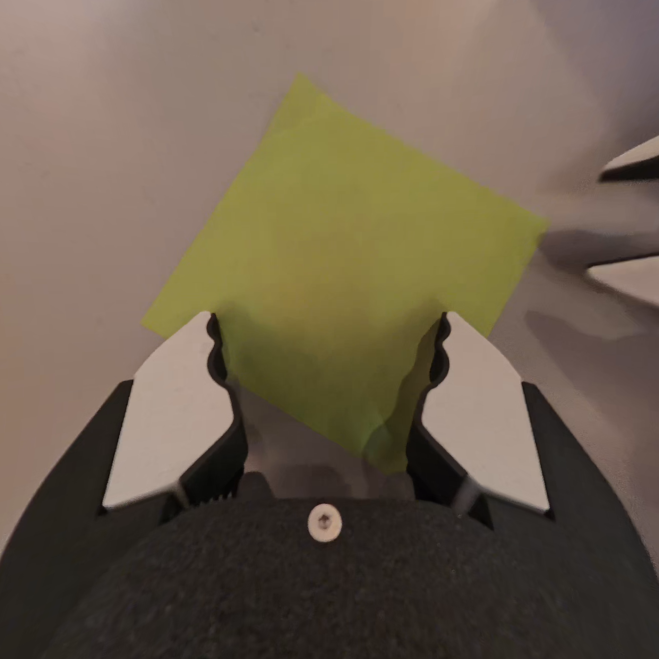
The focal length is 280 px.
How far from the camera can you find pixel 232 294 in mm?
142

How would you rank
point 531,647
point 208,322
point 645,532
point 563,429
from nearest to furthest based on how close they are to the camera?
1. point 531,647
2. point 563,429
3. point 208,322
4. point 645,532

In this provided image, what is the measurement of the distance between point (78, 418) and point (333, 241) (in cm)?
15.3

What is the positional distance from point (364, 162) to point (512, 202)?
8.2 centimetres

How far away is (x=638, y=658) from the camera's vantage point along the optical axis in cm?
3.9

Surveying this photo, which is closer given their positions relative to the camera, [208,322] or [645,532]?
[208,322]

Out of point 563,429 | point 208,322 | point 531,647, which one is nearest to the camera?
point 531,647

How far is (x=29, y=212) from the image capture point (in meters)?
0.144

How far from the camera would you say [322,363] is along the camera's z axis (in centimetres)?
14.0

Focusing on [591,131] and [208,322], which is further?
[591,131]

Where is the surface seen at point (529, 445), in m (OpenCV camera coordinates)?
(0.047, 0.027, 0.066)

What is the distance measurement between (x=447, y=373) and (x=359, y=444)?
0.069m

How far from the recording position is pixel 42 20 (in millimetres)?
154

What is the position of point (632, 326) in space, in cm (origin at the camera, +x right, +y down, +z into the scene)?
(15.4, -0.2, 14.3)

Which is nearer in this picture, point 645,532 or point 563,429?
point 563,429

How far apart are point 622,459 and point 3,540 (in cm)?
29.5

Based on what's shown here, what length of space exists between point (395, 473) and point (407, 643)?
0.103 m

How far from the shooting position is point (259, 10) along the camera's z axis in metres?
0.157

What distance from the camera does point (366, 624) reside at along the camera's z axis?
3.9cm

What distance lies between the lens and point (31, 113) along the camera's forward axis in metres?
0.149

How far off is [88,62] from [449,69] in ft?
0.651

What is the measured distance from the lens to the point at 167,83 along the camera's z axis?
5.97 inches

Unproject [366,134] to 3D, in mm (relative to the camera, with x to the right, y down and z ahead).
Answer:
(20, -106, 151)
